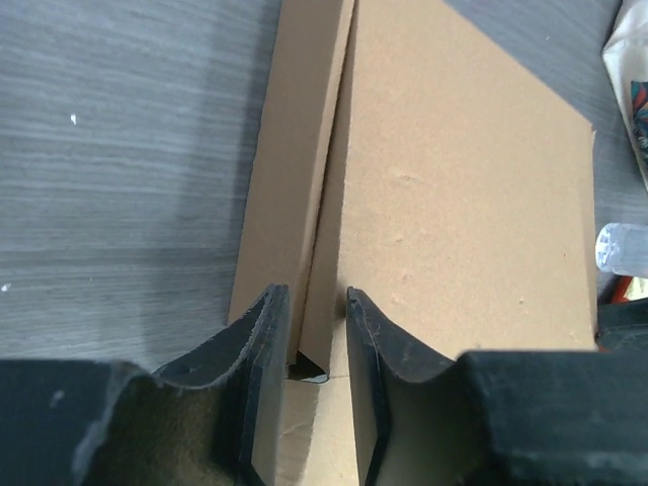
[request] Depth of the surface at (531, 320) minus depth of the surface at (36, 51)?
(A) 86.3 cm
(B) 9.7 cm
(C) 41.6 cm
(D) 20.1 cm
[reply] (B)
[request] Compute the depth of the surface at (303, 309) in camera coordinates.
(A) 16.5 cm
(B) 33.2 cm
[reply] (A)
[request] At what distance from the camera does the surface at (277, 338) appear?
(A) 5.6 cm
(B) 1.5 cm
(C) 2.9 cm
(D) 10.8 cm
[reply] (D)
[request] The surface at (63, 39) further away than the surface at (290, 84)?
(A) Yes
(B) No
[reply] (B)
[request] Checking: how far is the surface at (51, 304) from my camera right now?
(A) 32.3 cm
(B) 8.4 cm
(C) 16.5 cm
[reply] (C)
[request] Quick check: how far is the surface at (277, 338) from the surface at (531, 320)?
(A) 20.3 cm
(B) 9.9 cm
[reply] (A)
